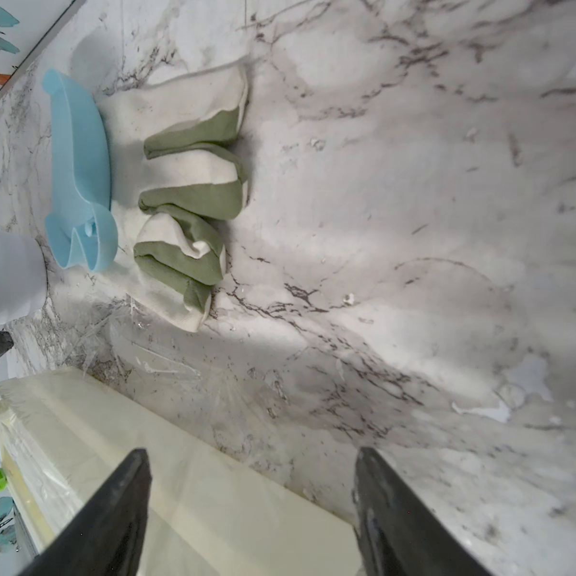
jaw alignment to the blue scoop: 11.1 cm to the left / 5.3 cm up.
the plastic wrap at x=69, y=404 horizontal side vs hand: Left.
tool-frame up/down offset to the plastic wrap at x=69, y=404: 11.2 cm down.
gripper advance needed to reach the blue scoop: 16.6 cm.
